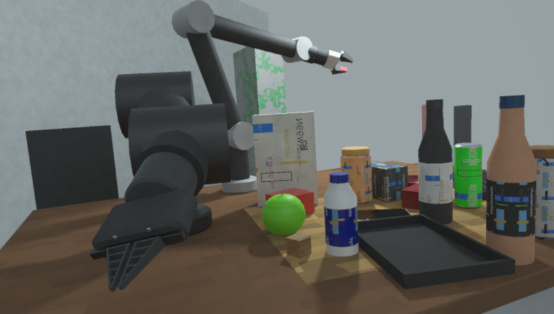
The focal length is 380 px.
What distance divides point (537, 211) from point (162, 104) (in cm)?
59.8

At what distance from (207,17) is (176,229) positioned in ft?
2.544

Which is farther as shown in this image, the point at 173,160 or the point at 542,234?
the point at 542,234

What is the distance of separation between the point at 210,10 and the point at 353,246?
71.3 centimetres

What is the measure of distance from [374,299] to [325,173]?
2.896 feet

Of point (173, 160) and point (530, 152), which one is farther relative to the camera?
point (530, 152)

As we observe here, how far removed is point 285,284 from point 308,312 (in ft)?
0.255

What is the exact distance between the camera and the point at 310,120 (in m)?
0.892

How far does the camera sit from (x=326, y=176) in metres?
1.261

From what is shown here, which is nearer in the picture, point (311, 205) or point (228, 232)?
point (228, 232)

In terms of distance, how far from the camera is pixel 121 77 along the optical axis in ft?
2.014

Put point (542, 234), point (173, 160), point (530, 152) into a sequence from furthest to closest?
1. point (542, 234)
2. point (530, 152)
3. point (173, 160)

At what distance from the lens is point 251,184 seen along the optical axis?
3.606 ft

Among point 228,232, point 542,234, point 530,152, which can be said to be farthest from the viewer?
point 228,232

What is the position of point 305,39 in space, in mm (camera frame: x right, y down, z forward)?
(100, -413, 1351)

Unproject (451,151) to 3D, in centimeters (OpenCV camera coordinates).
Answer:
(32.0, -1.0, 70.6)

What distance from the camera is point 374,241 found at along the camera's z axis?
641 mm

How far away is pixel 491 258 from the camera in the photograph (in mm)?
536

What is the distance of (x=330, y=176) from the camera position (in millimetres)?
599

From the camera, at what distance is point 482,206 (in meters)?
0.816

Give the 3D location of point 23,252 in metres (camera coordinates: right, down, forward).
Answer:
(-0.467, 0.175, 0.708)

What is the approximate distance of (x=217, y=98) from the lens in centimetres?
105.1

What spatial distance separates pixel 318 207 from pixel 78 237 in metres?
0.513
